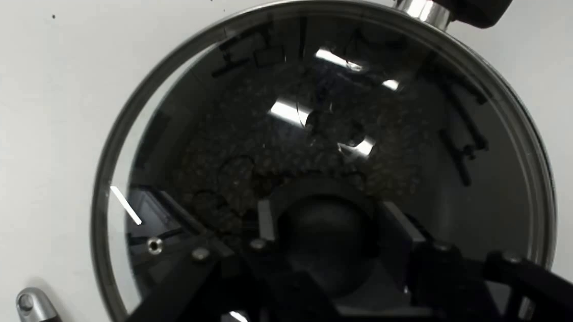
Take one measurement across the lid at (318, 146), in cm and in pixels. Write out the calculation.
Real span ≈ 25.7 cm
Edge pixels: (97, 176), (529, 118)
Apparent span = √((529 - 97)² + (176 - 118)²) = 436 px
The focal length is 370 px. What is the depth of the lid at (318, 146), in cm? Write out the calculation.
Distance from the camera = focal length · real span / apparent span = 370 · 25.7 / 436 = 21.8 cm
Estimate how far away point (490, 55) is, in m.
0.317
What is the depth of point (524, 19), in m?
0.314
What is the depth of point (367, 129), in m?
0.235
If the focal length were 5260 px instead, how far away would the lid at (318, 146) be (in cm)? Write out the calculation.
Distance from the camera = focal length · real span / apparent span = 5260 · 25.7 / 436 = 310.1 cm
